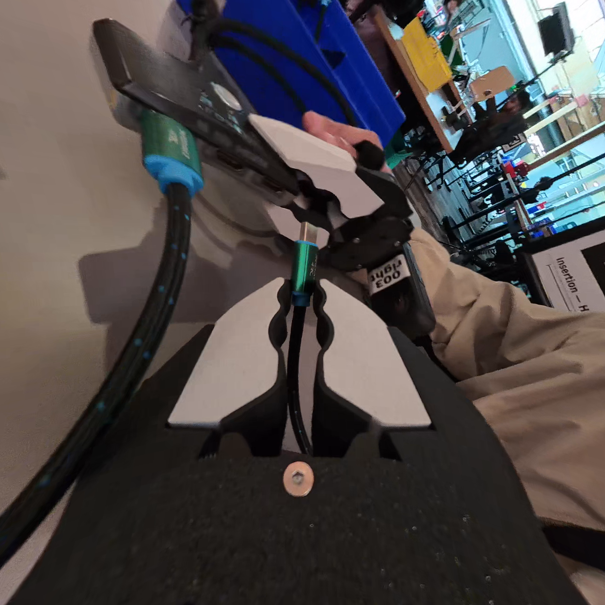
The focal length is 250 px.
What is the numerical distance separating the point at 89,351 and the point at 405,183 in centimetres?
331.6

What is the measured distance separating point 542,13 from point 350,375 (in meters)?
6.69

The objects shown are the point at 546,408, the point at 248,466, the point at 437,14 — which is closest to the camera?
the point at 248,466

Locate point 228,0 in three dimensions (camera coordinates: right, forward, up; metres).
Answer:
(-0.078, 0.265, 0.315)

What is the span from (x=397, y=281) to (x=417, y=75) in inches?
70.89

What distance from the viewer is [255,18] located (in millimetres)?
264

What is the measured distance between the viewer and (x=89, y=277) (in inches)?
6.20

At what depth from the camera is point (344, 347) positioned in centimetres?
8.5

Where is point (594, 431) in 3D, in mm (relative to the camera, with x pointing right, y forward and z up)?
(282, 245, -124)

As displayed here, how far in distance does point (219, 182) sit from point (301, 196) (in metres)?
0.10

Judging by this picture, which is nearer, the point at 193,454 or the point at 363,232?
the point at 193,454

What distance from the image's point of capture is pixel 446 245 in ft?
10.14

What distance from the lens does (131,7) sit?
24.8 centimetres

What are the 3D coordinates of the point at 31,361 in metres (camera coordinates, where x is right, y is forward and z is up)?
(-0.139, 0.130, -0.030)

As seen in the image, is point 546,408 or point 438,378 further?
point 546,408

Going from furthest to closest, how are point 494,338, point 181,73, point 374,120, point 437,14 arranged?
point 437,14 → point 374,120 → point 494,338 → point 181,73

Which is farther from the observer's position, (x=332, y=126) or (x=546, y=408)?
(x=546, y=408)

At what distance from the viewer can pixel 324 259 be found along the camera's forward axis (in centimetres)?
23.2

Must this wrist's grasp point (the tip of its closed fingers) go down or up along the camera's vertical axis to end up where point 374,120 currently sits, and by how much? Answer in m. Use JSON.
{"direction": "up", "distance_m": 0.303}

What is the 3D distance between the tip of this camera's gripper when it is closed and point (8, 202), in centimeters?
17.2

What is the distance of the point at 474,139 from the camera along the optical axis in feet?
9.15

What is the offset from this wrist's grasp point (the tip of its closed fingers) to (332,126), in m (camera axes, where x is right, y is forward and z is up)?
(0.022, 0.024, 0.106)

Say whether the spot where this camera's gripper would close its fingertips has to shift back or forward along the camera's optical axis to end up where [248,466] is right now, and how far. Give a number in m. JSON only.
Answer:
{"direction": "back", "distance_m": 0.092}

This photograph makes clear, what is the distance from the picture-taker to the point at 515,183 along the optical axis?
3783 millimetres

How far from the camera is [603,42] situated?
12.612 ft

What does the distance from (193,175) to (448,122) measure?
208.2cm

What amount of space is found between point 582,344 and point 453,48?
2.92 meters
